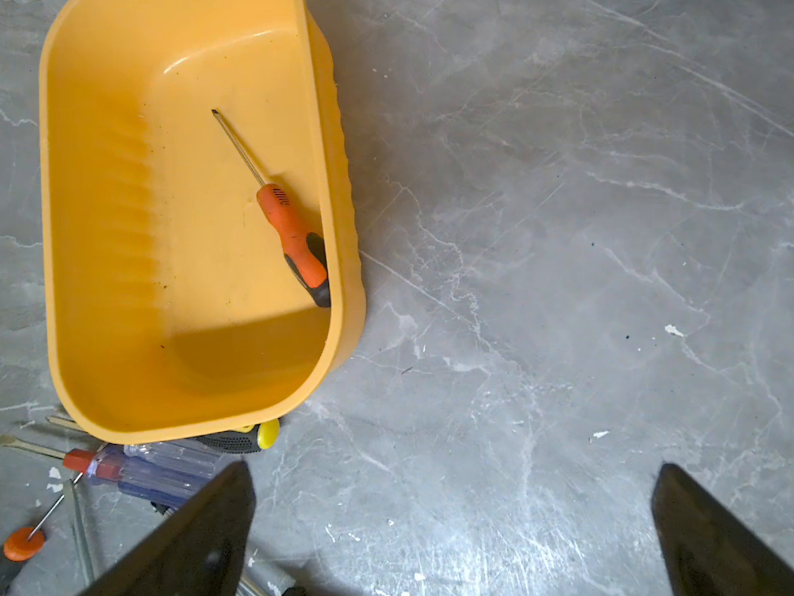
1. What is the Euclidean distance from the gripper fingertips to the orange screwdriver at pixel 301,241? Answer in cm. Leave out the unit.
18.3
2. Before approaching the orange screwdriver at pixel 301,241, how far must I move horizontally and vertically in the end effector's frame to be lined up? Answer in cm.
8.3 to the left / 2.3 down
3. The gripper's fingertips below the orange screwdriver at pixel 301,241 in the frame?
yes
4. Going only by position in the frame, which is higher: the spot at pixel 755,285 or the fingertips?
the spot at pixel 755,285
